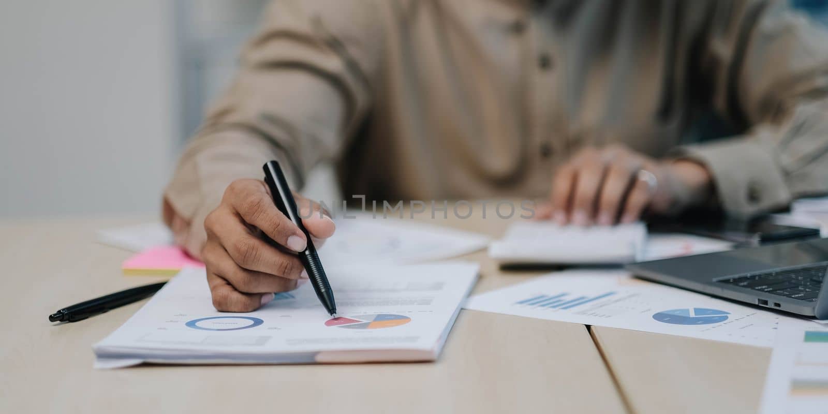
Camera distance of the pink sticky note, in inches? 34.1
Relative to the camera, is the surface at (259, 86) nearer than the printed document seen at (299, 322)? No.
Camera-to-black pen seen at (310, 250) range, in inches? 27.6
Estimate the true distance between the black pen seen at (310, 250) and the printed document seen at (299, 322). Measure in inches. 2.3
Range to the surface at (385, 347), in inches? 24.1
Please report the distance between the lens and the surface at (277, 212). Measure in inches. 27.4
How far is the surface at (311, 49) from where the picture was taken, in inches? 49.7
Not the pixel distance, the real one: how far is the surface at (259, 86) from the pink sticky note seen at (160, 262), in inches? 14.8
